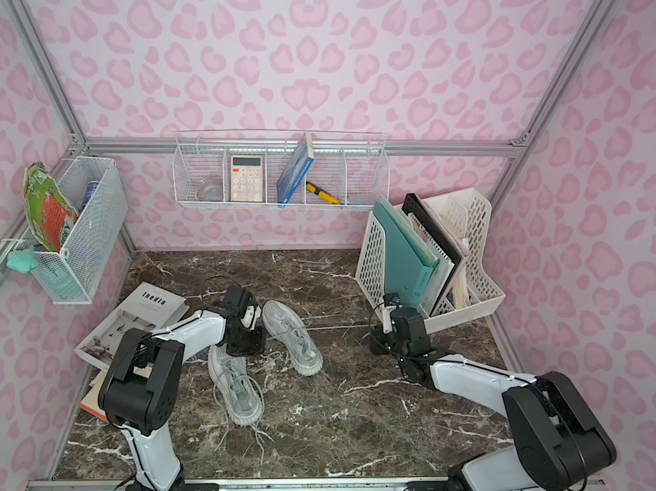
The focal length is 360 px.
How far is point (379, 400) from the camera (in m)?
0.896
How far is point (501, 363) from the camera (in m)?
0.954
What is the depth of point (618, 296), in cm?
74.2
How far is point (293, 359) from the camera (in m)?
0.930
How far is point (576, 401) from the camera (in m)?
0.468
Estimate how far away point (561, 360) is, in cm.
89.3
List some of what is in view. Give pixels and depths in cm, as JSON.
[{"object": "green red snack bag", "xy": [50, 213], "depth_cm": 76.6}, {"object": "white wire side basket", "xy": [74, 275], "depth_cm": 74.5}, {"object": "mint green hook clip", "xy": [23, 261], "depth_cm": 63.9}, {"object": "clear glass bowl", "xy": [209, 193], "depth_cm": 95.8}, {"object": "yellow black utility knife", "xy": [326, 195], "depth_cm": 99.1}, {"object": "white pink calculator", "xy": [246, 172], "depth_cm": 96.4}]
